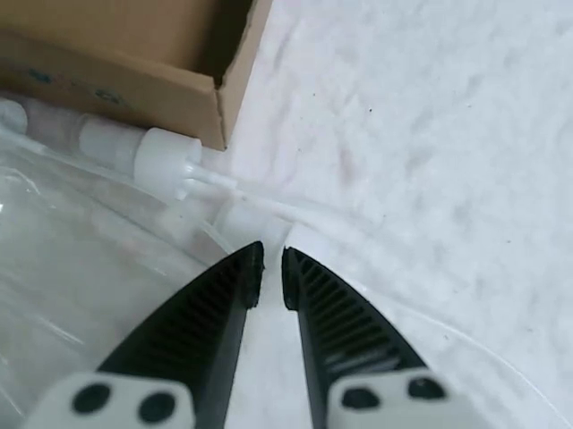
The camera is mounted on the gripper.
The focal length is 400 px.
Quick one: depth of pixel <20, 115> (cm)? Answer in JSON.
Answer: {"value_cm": 15.7}
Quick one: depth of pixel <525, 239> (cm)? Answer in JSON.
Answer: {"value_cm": 17.5}
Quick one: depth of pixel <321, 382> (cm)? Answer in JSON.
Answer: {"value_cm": 8.4}
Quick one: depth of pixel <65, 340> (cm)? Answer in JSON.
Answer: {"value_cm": 14.7}
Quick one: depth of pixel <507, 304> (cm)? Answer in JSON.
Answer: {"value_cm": 16.8}
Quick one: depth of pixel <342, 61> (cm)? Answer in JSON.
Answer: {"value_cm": 18.6}
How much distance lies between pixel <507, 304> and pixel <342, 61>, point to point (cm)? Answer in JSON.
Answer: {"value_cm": 12.8}
